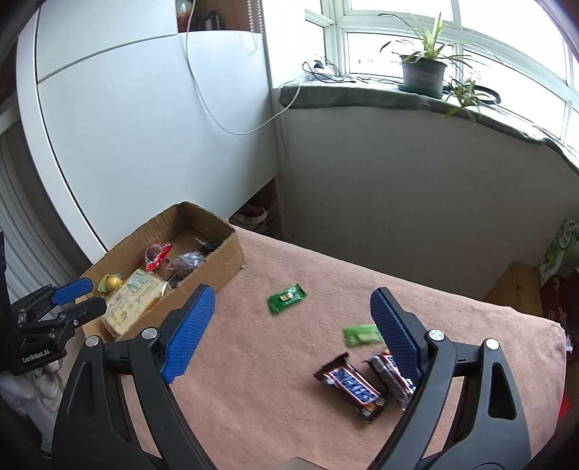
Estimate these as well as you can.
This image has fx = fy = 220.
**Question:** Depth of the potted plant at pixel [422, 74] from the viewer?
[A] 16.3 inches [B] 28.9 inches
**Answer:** [A] 16.3 inches

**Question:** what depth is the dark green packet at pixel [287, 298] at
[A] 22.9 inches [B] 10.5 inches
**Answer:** [B] 10.5 inches

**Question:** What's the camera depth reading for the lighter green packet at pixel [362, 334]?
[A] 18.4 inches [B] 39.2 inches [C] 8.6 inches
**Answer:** [C] 8.6 inches

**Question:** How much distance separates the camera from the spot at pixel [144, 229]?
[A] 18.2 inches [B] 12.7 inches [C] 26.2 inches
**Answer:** [B] 12.7 inches

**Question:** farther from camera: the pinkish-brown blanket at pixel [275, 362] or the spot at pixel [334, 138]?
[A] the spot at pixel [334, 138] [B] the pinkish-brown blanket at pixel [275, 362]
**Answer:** [A] the spot at pixel [334, 138]

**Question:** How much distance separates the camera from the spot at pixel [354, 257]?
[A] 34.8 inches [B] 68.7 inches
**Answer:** [A] 34.8 inches

